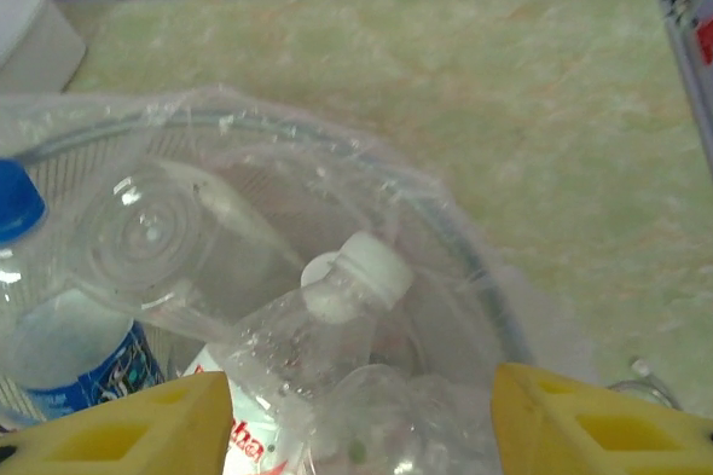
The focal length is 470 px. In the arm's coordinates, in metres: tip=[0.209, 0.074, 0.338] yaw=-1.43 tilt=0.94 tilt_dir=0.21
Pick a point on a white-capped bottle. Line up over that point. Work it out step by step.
White-capped bottle: pixel (353, 276)
Going straight down, the gripper lands at: (400, 446)
Gap right in the picture: about -0.009 m
Gap up in the picture: about 0.053 m
Picture right, in the arm's axes = (cos(yaw), sin(yaw)) = (cos(-1.43), sin(-1.43)) = (0.140, -0.990)
Picture up, in the arm's axes = (-sin(yaw), cos(yaw)) = (0.990, 0.140)
Move = gap right * picture right + gap up * picture up = -0.009 * (0.140, -0.990) + 0.053 * (0.990, 0.140) = (0.051, 0.016) m
New position = tip + move = (0.209, 0.074) + (0.051, 0.016) = (0.260, 0.090) m
Distance to move = sqrt(0.051^2 + 0.016^2) = 0.053 m
Lined up already (within 0.02 m)? 0.053 >= 0.02, so no
